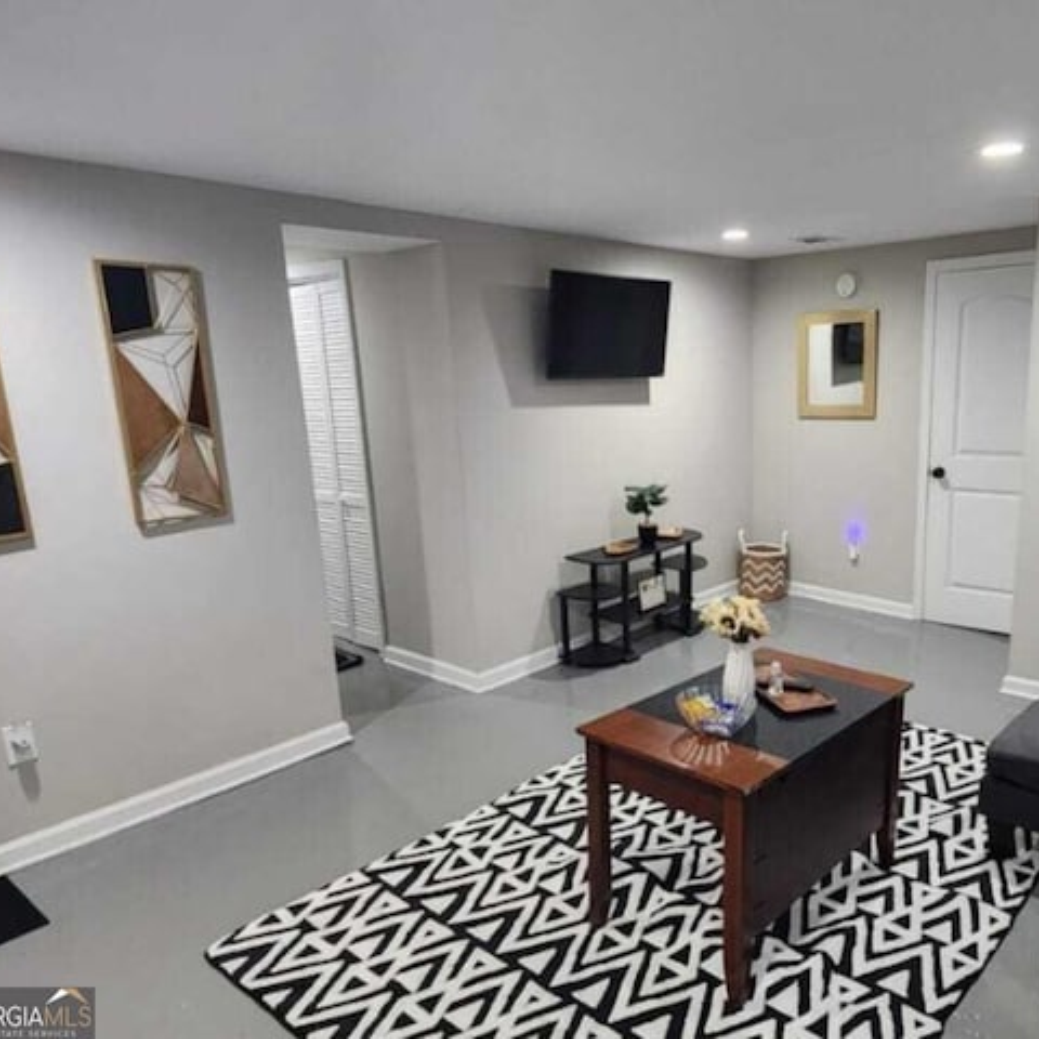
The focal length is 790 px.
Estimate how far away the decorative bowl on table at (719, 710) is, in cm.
216.8
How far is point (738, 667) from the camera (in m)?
2.225
